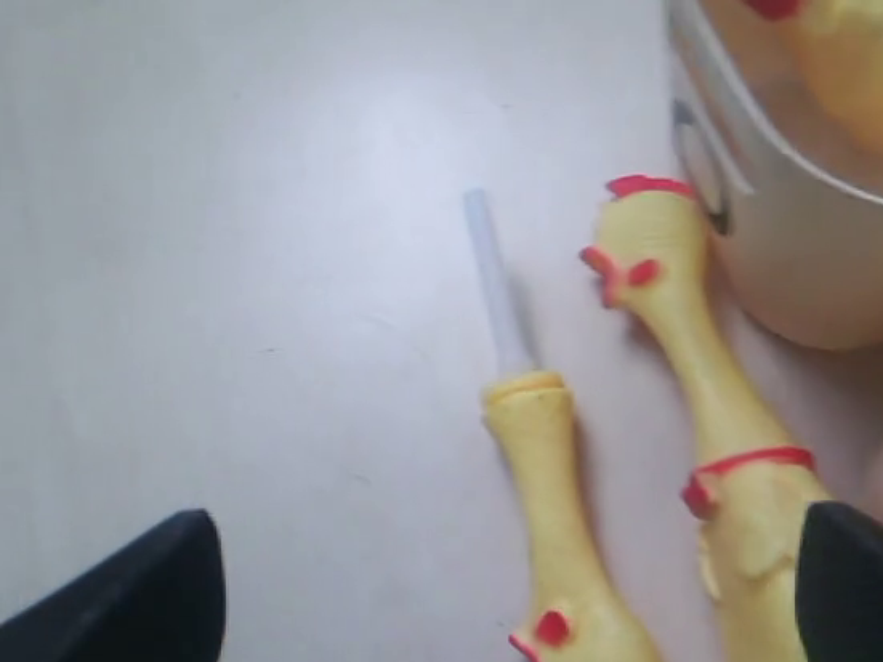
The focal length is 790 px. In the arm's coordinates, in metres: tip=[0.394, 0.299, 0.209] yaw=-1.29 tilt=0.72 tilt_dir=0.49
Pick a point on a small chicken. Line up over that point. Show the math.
Small chicken: at (577, 593)
Spot straight below the gripper: (588, 609)
Gap right in the picture ≈ -0.005 m
Gap up in the picture ≈ 0.006 m
Picture right, in the arm's axes = (cos(yaw), sin(yaw)) = (cos(-1.29), sin(-1.29)) = (0.277, -0.961)
Picture up, in the arm's axes = (-sin(yaw), cos(yaw)) = (0.961, 0.277)
Move = gap right × picture right + gap up × picture up = -0.005 × (0.277, -0.961) + 0.006 × (0.961, 0.277) = (0.004, 0.006) m
Target = tip + move = (0.394, 0.299) + (0.004, 0.006) = (0.398, 0.305) m
Distance to move = √(0.004² + 0.006²) = 0.007 m
Lined up to begin with (within 0.02 m)? 0.007 < 0.02, so yes
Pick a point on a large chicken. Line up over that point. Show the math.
Large chicken: at (721, 417)
Spot straight below the gripper: (588, 609)
Gap right in the picture ≈ 0.052 m
Gap up in the picture ≈ 0.068 m
Picture right, in the arm's axes = (cos(yaw), sin(yaw)) = (cos(-1.29), sin(-1.29)) = (0.277, -0.961)
Picture up, in the arm's axes = (-sin(yaw), cos(yaw)) = (0.961, 0.277)
Move = gap right × picture right + gap up × picture up = 0.052 × (0.277, -0.961) + 0.068 × (0.961, 0.277) = (0.080, -0.031) m
Target = tip + move = (0.394, 0.299) + (0.080, -0.031) = (0.474, 0.268) m
Distance to move = √(0.080² + (-0.031)²) = 0.086 m
Lined up to begin with (within 0.02 m)? 0.086 ≥ 0.02, so no
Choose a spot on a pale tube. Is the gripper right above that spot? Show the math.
Pale tube: at (499, 281)
Spot straight below the gripper: (588, 609)
Gap right in the picture ≈ -0.043 m
Gap up in the picture ≈ 0.154 m
Picture right, in the arm's axes = (cos(yaw), sin(yaw)) = (cos(-1.29), sin(-1.29)) = (0.277, -0.961)
Picture up, in the arm's axes = (-sin(yaw), cos(yaw)) = (0.961, 0.277)
Move = gap right × picture right + gap up × picture up = -0.043 × (0.277, -0.961) + 0.154 × (0.961, 0.277) = (0.136, 0.084) m
Target = tip + move = (0.394, 0.299) + (0.136, 0.084) = (0.530, 0.383) m
Distance to move = √(0.136² + 0.084²) = 0.160 m
Lined up (within 0.02 m)? 0.160 ≥ 0.02, so no
